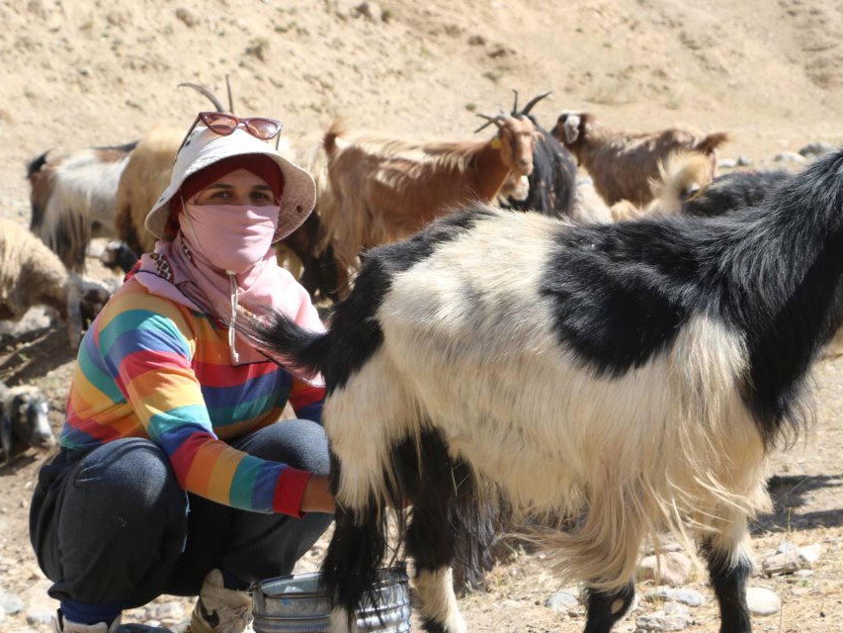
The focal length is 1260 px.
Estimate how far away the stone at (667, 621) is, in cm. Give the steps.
Edge pixels: (636, 622), (692, 622)
True span ~ 17.4 cm
Span in pixels = 692 - 636 = 56 px
Distance = focal length * true span / span in pixels = 1260 * 17.4 / 56 = 391.5 cm
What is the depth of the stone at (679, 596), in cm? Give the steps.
Edge pixels: (648, 592), (705, 602)
True span ~ 19.4 cm
Span in pixels = sqrt((705 - 648)**2 + (602 - 592)**2) = 58 px
Distance = focal length * true span / span in pixels = 1260 * 19.4 / 58 = 421.4 cm
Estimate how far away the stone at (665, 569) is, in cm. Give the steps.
Edge pixels: (637, 569), (694, 569)
True span ~ 20.1 cm
Span in pixels = 694 - 637 = 57 px
Distance = focal length * true span / span in pixels = 1260 * 20.1 / 57 = 444.3 cm
